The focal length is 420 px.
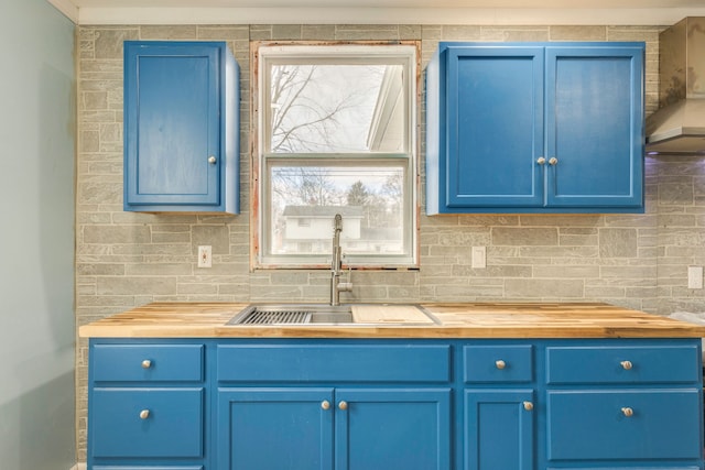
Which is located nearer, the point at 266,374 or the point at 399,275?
the point at 266,374

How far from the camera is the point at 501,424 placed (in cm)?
175

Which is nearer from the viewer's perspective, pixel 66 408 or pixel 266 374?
pixel 266 374

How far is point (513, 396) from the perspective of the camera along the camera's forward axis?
175 cm

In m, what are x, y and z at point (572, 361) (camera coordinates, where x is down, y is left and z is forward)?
(0.52, -0.91, 1.75)

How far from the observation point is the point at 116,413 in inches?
68.1

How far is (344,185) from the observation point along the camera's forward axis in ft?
8.00

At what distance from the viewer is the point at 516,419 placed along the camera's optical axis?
1.75 m

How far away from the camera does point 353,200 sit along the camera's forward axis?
8.00ft

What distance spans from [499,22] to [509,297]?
60.4 inches

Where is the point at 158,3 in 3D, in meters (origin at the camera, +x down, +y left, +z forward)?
(-1.26, 1.06, 2.31)

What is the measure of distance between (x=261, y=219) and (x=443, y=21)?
4.91 feet

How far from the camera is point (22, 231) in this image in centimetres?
194

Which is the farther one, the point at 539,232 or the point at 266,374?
the point at 539,232

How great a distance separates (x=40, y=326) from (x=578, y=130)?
2771 millimetres

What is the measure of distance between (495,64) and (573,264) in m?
1.18

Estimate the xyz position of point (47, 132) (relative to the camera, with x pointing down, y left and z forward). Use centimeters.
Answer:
(-51, 152, 212)

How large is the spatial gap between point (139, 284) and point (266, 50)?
4.90 ft

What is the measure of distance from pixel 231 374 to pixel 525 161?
1651mm

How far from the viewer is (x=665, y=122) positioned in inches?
81.9

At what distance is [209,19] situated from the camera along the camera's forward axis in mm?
2346
